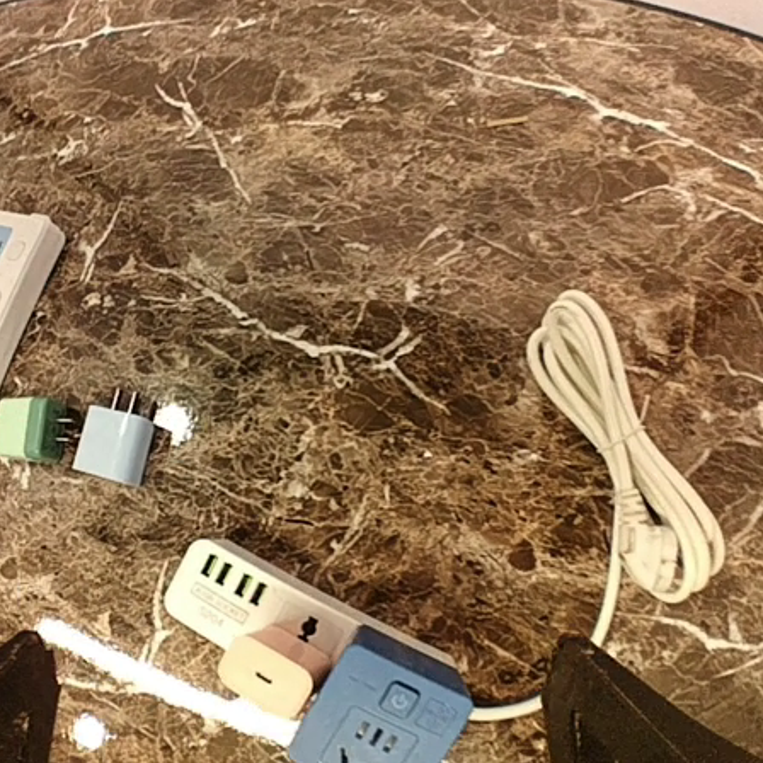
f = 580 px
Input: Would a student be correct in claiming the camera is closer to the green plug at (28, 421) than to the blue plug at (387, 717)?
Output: no
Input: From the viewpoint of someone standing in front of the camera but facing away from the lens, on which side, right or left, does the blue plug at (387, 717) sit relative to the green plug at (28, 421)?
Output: right
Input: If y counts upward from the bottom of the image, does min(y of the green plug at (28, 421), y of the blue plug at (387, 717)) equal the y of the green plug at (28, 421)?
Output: no
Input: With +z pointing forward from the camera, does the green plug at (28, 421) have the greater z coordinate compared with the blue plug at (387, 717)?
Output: yes
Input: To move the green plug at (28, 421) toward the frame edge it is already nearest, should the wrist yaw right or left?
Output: right
